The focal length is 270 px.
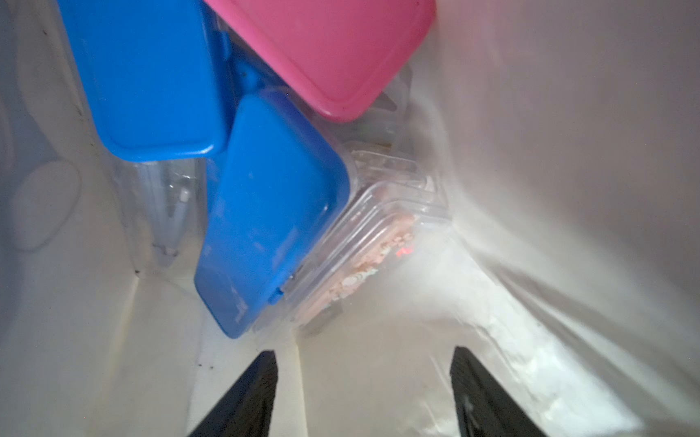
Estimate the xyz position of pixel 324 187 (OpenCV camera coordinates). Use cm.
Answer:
(-1.0, -1.1, 10.7)

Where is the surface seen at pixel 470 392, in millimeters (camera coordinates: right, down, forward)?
(38, 51, 86)

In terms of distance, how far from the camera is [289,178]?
11.4 cm

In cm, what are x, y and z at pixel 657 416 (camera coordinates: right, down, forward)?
(11.6, 7.0, 10.1)

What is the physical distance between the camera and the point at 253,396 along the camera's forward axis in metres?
0.079

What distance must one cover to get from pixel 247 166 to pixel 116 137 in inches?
2.24

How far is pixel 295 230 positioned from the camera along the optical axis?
0.397ft

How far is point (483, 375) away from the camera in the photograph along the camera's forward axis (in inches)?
3.19

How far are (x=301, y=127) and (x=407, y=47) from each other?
49 mm

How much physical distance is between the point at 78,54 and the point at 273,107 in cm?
8.3

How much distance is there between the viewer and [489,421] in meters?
0.074

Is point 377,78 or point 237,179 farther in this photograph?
point 237,179

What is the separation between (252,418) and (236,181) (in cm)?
9.0

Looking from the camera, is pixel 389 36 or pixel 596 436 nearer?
pixel 389 36

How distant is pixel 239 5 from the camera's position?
90 mm

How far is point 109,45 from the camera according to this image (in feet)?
0.365

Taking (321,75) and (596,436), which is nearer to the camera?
(321,75)

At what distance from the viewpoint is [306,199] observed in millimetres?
112

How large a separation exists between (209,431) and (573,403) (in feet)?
0.485

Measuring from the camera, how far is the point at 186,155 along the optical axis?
0.122 meters

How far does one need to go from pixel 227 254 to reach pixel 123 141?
6.8cm
